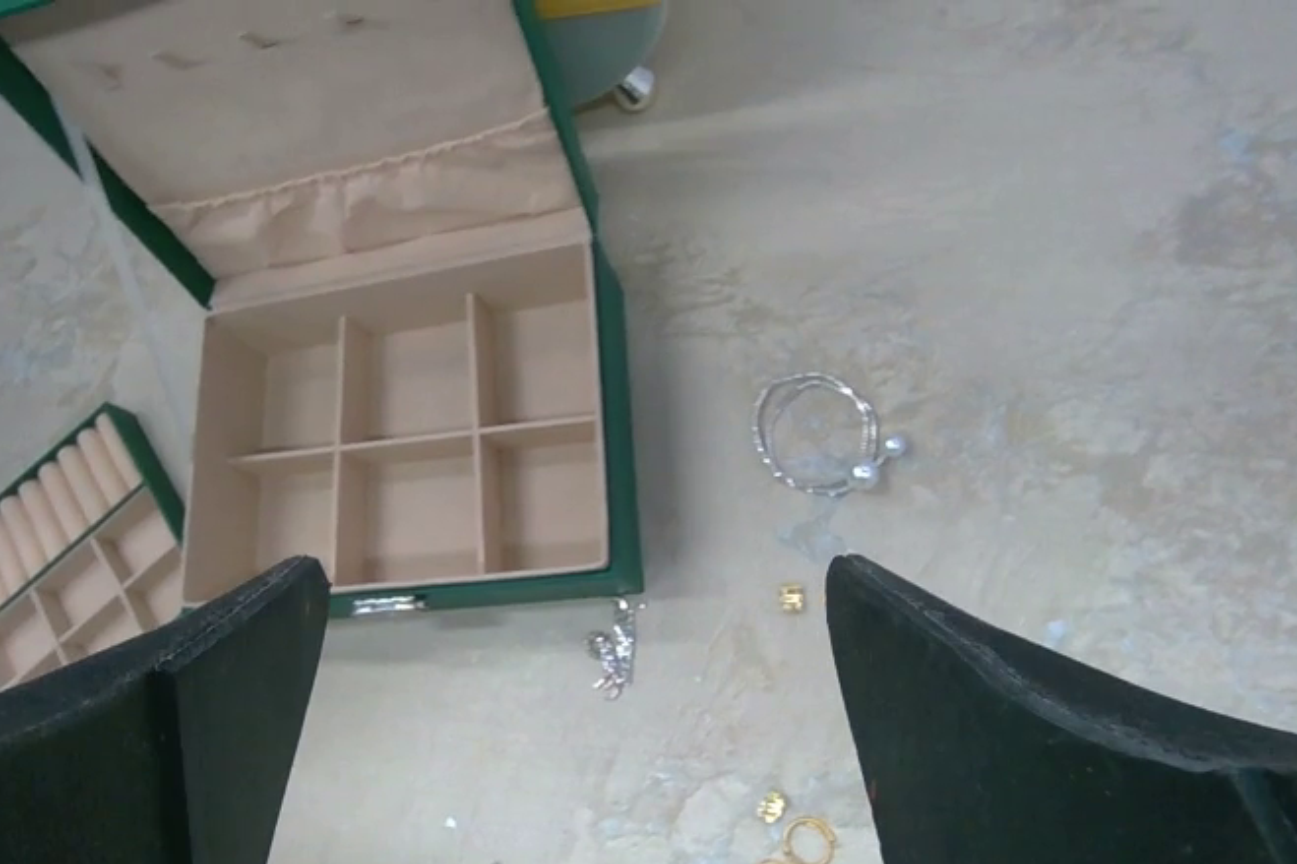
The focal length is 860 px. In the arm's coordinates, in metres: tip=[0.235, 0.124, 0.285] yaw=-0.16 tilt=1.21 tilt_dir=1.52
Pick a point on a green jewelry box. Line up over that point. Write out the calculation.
Green jewelry box: at (343, 172)
Spot straight below the gripper: (731, 683)
Gap right in the picture ≈ -0.164 m
Gap up in the picture ≈ 0.236 m
Picture right, in the arm's axes = (cos(yaw), sin(yaw)) = (cos(-0.16), sin(-0.16)) = (0.987, -0.159)
Picture up, in the arm's axes = (-sin(yaw), cos(yaw)) = (0.159, 0.987)
Move = gap right × picture right + gap up × picture up = -0.164 × (0.987, -0.159) + 0.236 × (0.159, 0.987) = (-0.124, 0.259) m
New position = tip + move = (0.235, 0.124) + (-0.124, 0.259) = (0.111, 0.383) m
Distance to move = √((-0.124)² + 0.259²) = 0.287 m
Lined up to begin with (within 0.02 m)? 0.287 ≥ 0.02, so no
